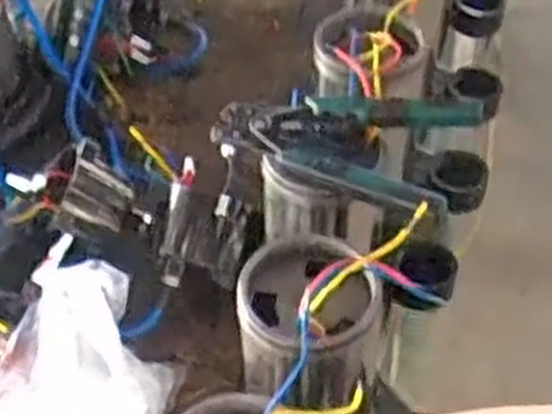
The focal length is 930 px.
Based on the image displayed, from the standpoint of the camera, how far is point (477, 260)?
1842 mm

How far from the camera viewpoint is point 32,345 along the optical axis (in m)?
0.679

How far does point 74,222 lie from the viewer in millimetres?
772

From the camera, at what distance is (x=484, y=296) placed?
187.2 cm

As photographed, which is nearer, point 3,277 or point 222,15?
point 3,277

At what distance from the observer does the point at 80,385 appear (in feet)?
2.195

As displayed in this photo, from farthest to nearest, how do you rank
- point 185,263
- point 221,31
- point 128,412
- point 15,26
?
1. point 221,31
2. point 15,26
3. point 185,263
4. point 128,412

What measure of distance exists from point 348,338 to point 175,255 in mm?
246

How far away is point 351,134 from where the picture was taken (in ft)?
2.152

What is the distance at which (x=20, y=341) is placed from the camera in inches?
26.61

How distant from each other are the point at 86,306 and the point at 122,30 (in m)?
0.368

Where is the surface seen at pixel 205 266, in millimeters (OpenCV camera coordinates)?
(-57, 48, 747)

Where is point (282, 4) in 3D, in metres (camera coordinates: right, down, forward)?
(0.008, -0.224, 1.042)

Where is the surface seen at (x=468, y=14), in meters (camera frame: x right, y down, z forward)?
(0.202, -0.202, 0.983)

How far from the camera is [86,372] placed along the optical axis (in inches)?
26.29

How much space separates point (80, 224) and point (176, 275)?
95mm

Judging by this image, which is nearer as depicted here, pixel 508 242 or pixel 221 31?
pixel 221 31

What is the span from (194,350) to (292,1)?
1.527 feet

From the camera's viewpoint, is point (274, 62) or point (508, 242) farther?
point (508, 242)

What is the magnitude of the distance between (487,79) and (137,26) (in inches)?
14.09

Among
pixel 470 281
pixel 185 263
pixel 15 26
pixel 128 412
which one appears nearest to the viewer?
pixel 128 412

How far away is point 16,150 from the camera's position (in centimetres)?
91.4

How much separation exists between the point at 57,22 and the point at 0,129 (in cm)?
14.3
